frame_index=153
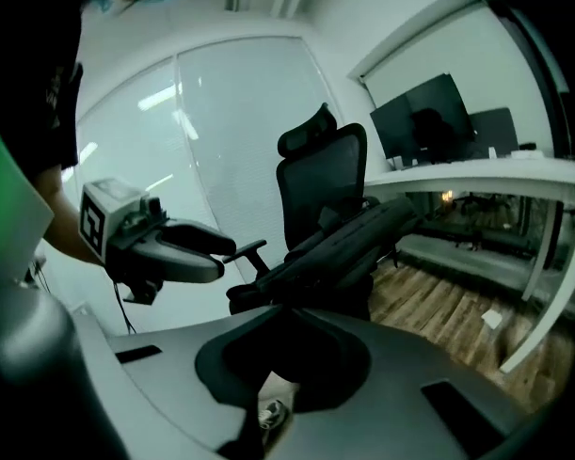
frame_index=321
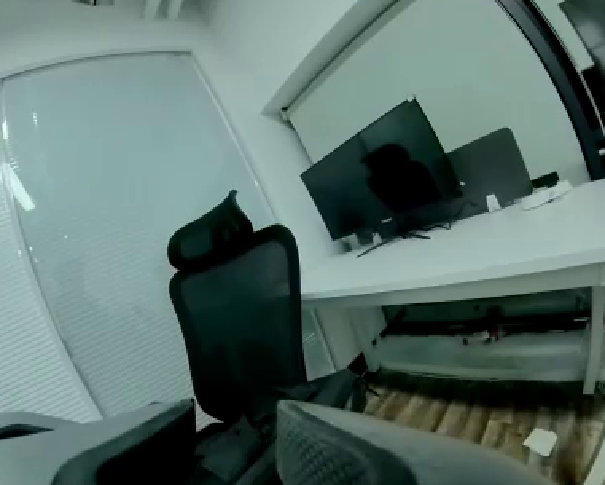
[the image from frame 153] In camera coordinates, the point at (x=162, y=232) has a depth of 14.7 cm.
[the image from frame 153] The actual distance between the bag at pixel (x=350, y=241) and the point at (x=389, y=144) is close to 112.7 cm.
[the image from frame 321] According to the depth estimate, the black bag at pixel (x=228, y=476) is 17.8 cm from the camera.
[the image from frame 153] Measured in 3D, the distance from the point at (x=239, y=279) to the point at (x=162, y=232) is 91.6 cm.
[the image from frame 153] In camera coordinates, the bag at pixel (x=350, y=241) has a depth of 13.7 cm.
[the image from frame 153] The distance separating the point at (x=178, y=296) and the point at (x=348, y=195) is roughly 126.6 cm.
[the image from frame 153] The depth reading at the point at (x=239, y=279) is 97.0 cm.
